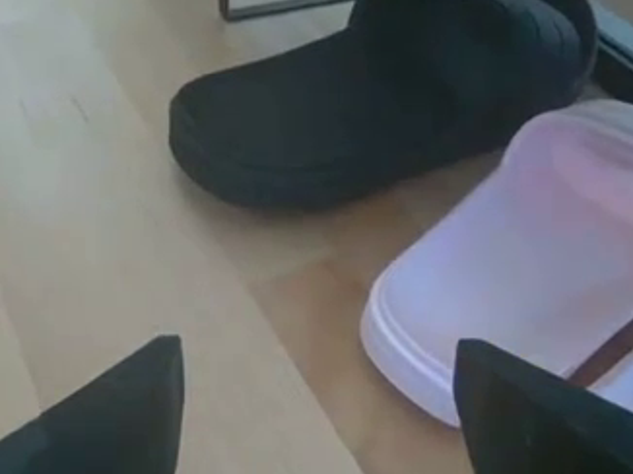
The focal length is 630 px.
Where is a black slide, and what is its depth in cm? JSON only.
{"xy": [459, 55], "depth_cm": 34.0}
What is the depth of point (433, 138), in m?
0.318
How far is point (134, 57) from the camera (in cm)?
38.2
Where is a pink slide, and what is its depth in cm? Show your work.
Position in the image: (614, 201)
Edges: (485, 180), (626, 322)
Span in the image = sqrt((626 - 485)^2 + (322 - 180)^2) = 200 px
Physical span ≈ 8.8 cm
Distance = focal length * physical span / span in the image = 630 * 8.8 / 200 = 27.7 cm
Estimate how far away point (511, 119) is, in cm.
33.2
